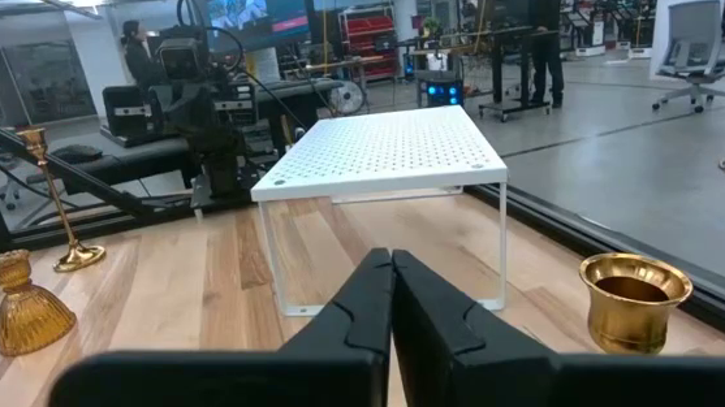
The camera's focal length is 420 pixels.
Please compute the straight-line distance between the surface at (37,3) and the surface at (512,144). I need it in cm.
455.0 centimeters

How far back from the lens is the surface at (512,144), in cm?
395.8 centimeters

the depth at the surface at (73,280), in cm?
54.4 centimeters

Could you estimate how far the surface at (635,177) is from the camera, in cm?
291.8 centimeters

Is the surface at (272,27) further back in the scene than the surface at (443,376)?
yes

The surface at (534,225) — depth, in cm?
53.1 centimeters

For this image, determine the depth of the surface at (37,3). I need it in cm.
367.7 centimeters

